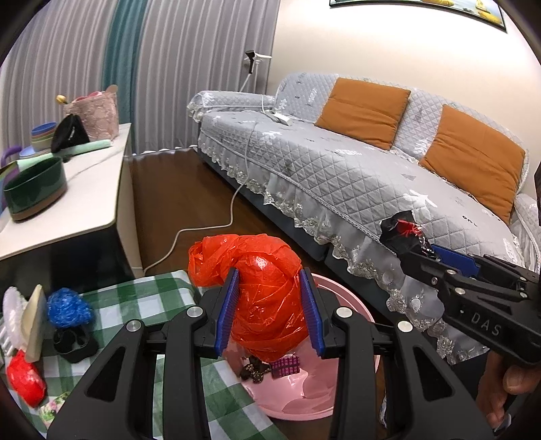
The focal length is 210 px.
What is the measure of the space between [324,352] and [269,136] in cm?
78.7

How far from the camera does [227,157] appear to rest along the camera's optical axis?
1080 mm

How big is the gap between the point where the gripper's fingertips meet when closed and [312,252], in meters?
0.608

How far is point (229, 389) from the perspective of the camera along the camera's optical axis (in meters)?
0.151

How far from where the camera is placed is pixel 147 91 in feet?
4.448

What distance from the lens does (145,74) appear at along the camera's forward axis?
124.6 cm

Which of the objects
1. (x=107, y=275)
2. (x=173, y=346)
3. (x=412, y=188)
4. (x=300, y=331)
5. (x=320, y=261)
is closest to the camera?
(x=173, y=346)

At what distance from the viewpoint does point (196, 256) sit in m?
0.131

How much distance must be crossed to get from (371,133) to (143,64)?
189.6cm

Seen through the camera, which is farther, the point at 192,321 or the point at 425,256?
the point at 425,256

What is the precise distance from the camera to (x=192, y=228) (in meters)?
0.854

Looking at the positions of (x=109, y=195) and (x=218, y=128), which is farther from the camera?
(x=218, y=128)

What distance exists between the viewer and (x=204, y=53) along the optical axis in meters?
1.436

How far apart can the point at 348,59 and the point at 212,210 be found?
1.392 metres

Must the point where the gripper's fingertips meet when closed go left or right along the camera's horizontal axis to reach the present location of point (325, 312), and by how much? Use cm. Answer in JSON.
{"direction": "right", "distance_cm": 2.2}

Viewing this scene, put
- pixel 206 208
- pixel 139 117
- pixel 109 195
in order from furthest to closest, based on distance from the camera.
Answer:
pixel 139 117, pixel 206 208, pixel 109 195

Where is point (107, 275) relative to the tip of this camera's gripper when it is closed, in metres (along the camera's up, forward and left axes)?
(-0.039, 0.079, 0.219)

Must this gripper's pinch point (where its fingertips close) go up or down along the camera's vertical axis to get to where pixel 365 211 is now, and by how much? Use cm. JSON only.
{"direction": "up", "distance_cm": 6.0}

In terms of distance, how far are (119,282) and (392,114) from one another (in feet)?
3.988

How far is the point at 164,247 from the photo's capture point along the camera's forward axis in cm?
72.8

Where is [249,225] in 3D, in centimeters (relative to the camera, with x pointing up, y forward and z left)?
(-2.1, 92.8, 9.8)

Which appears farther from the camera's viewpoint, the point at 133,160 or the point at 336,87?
the point at 133,160

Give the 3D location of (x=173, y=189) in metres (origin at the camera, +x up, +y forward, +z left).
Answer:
(0.192, 1.156, 0.591)

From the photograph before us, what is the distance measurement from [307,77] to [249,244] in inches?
66.47

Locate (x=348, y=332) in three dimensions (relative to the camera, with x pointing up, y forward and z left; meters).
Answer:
(-0.040, 0.063, -0.028)

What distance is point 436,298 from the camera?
1.137 ft

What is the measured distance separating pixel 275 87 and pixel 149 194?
5.381 feet
